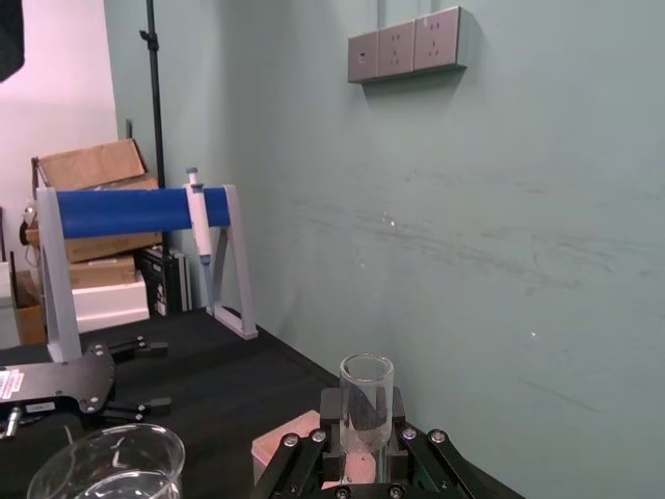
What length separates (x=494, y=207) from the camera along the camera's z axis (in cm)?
69.3

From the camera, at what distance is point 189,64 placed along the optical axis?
153.9cm

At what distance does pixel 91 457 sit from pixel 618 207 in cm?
66.2

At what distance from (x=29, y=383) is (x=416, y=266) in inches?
25.69

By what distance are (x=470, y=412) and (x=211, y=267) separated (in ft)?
1.91

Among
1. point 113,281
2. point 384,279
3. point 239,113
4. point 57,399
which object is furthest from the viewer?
point 113,281

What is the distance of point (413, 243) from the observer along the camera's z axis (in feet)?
2.75

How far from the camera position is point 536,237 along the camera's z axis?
0.65 meters

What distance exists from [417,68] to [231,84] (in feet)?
2.61

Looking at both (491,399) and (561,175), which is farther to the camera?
(491,399)

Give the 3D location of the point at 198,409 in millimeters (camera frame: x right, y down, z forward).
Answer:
(-184, 204, 543)

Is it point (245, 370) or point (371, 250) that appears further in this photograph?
point (371, 250)

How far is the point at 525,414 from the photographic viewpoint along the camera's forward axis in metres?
0.70

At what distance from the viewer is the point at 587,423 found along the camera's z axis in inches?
24.60

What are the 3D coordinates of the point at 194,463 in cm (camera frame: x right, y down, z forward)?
(-15.7, 23.0, 45.0)

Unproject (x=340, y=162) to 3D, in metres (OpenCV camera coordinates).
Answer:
(0.009, -0.221, 0.970)

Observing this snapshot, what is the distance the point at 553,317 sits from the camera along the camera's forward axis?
25.30 inches

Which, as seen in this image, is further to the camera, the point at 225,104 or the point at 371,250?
the point at 225,104

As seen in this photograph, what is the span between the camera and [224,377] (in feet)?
2.04

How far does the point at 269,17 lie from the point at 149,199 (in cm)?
73.3

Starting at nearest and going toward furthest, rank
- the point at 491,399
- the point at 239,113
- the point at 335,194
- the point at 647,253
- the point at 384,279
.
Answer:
1. the point at 647,253
2. the point at 491,399
3. the point at 384,279
4. the point at 335,194
5. the point at 239,113

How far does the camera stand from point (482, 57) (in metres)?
0.67

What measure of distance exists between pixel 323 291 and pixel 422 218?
388 mm
